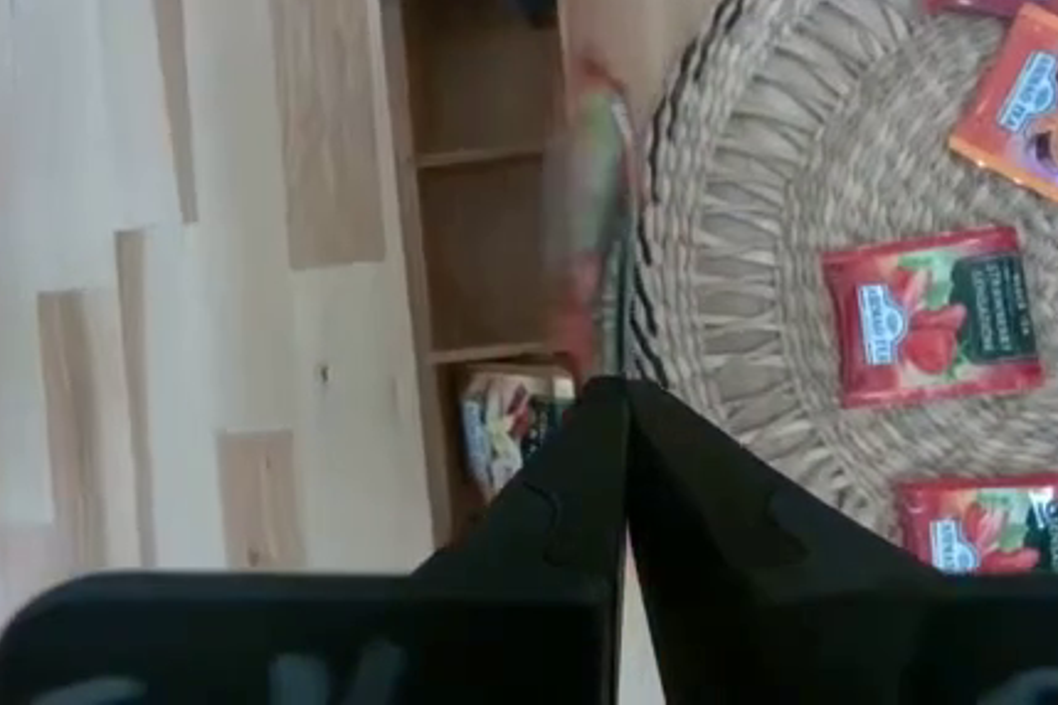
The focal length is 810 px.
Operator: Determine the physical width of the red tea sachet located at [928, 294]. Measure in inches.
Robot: 2.9
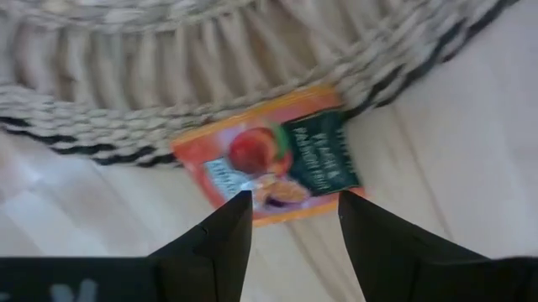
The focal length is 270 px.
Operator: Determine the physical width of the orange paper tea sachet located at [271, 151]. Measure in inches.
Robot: 2.8
